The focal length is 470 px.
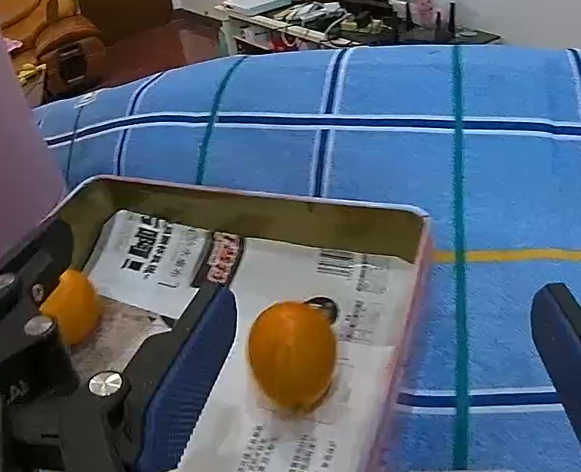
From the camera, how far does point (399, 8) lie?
1.402 meters

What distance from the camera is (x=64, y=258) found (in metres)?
0.152

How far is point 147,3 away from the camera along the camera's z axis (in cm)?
385.9

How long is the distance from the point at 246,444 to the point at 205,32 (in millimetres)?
3874

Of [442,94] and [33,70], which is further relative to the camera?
[33,70]

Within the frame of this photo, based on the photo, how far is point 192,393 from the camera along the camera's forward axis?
0.096 metres

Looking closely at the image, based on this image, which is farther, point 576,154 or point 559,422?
point 576,154

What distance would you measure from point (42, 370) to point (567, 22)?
4.828ft

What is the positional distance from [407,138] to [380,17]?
1.428 metres

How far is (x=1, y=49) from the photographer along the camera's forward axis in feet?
0.855

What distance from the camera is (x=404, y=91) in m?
0.266

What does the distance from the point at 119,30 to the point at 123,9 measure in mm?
201

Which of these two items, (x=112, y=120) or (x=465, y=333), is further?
(x=112, y=120)

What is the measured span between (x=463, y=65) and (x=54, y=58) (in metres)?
3.110

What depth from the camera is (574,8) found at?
41.32 inches

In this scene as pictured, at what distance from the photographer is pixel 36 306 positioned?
116 millimetres

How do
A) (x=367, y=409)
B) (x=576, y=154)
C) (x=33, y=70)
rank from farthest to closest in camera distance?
(x=33, y=70) > (x=576, y=154) > (x=367, y=409)

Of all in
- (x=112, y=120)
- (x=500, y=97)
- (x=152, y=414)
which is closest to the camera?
(x=152, y=414)

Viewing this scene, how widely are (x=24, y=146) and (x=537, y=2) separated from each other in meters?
1.418

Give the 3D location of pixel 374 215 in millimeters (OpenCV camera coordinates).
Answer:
(37, -9, 204)

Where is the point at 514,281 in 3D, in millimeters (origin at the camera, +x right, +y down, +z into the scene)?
(104, 24, 203)

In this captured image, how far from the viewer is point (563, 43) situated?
1143mm

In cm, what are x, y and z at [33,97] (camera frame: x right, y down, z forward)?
(-124.2, -58.1, 191.0)
